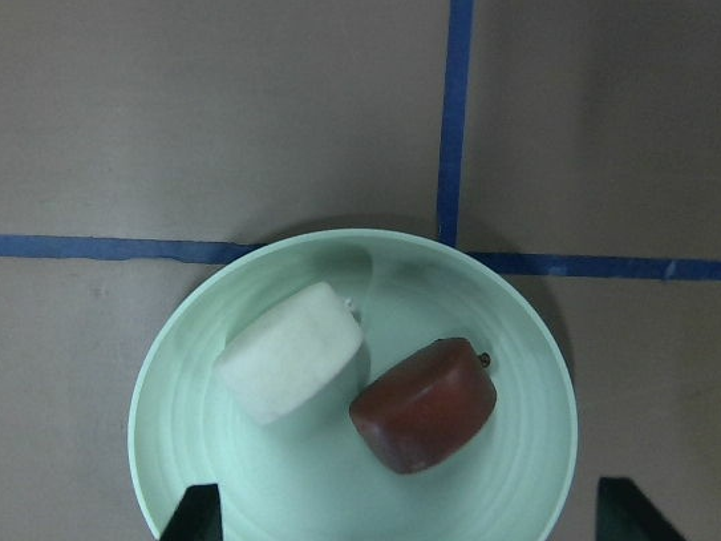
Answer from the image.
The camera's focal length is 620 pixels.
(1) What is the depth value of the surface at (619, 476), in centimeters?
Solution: about 31.1 centimeters
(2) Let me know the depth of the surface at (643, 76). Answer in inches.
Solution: about 10.6 inches
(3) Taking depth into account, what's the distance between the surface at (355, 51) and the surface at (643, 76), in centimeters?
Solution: about 12.6 centimeters
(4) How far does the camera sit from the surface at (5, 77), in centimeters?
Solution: about 26.0 centimeters
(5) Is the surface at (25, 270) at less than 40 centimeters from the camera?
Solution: yes
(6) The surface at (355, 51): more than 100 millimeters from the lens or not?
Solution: yes
